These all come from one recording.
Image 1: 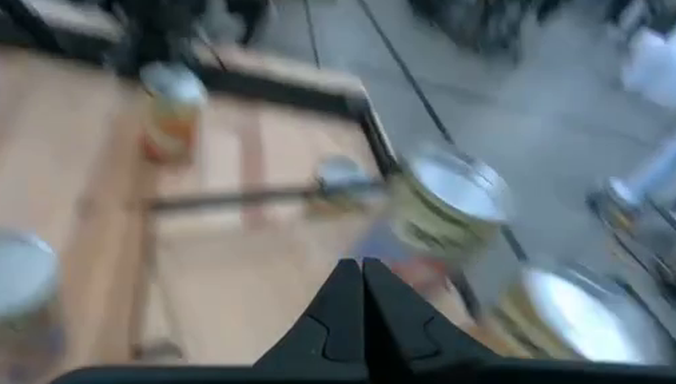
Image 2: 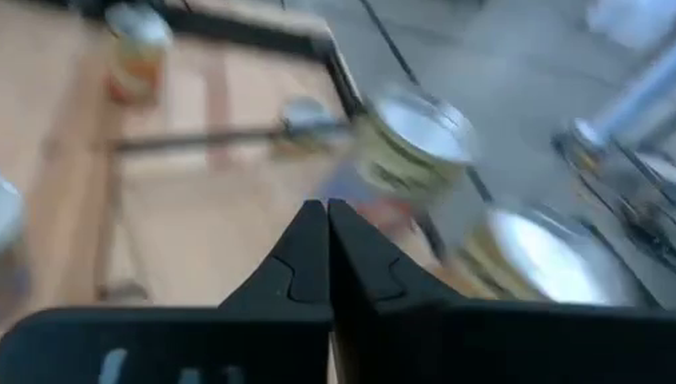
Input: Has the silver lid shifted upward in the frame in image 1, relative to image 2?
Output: no
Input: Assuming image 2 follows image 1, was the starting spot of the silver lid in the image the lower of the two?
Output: yes
